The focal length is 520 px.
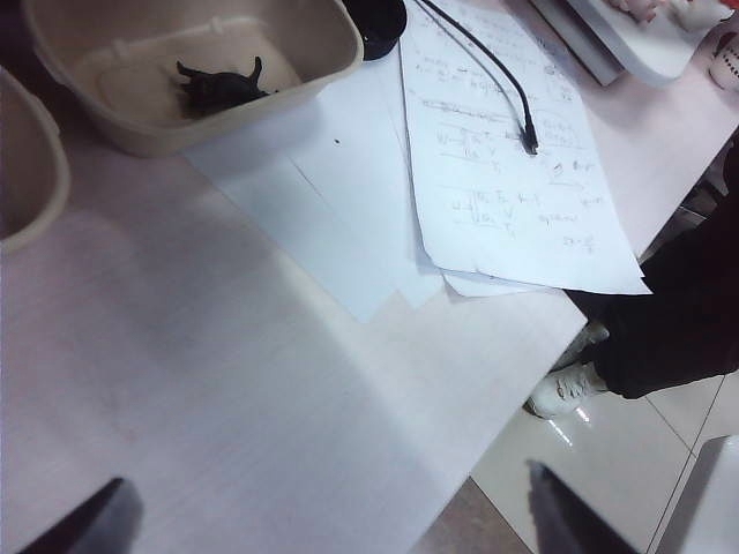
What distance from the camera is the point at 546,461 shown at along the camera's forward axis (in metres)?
1.21

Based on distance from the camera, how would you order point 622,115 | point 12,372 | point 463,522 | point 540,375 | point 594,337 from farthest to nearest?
point 594,337 > point 463,522 > point 622,115 > point 540,375 > point 12,372

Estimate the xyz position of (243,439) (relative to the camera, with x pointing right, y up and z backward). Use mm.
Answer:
(-68, -81, -264)

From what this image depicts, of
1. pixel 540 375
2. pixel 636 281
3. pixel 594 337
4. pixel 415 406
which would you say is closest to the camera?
pixel 415 406

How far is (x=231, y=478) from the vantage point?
25.4 cm

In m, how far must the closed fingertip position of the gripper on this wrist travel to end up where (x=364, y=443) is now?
0.20

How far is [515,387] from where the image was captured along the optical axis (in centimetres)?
35.1

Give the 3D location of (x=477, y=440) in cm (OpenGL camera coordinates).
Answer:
(6.0, -9.9, -32.2)

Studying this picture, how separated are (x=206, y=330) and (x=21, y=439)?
91 mm

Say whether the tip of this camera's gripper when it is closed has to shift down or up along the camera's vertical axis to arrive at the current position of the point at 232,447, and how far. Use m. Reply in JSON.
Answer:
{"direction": "down", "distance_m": 0.046}

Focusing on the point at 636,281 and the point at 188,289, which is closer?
the point at 188,289

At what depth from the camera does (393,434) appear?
300 millimetres

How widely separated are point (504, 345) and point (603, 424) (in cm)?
113.8

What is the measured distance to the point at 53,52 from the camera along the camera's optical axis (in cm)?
25.1

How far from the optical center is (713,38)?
30.17 inches

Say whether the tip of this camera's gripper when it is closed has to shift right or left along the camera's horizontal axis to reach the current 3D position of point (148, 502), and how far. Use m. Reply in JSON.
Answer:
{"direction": "left", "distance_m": 0.094}

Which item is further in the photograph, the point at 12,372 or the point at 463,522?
the point at 463,522

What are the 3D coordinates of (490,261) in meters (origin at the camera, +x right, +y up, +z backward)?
(0.082, 0.013, -0.387)

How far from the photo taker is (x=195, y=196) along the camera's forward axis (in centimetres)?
30.7

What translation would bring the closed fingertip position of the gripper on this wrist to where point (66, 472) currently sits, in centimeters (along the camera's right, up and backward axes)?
(-12.6, -4.6, -13.2)

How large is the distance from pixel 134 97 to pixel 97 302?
131 mm

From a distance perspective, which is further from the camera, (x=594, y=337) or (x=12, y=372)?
(x=594, y=337)

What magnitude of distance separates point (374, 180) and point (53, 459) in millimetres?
249

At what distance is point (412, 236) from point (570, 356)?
40.48 inches

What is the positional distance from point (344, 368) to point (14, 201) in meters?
0.19

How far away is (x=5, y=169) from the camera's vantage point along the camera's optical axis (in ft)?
0.85

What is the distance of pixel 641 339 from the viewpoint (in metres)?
1.11
